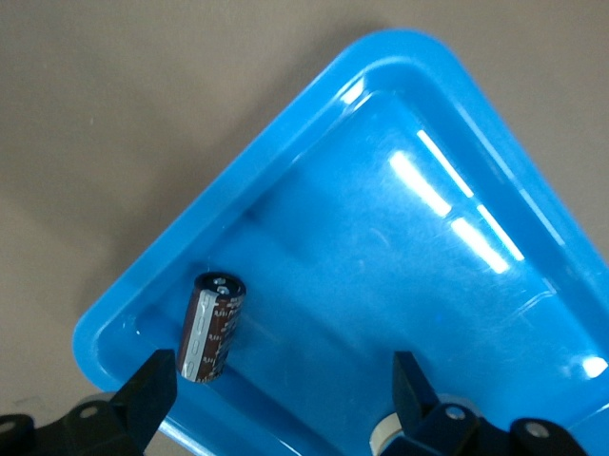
- longest extent of the dark brown cylindrical capacitor: 6.6 centimetres
- sensor-to-dark brown cylindrical capacitor distance: 20.2 centimetres
- the dark brown cylindrical capacitor width (real): 2.8 centimetres
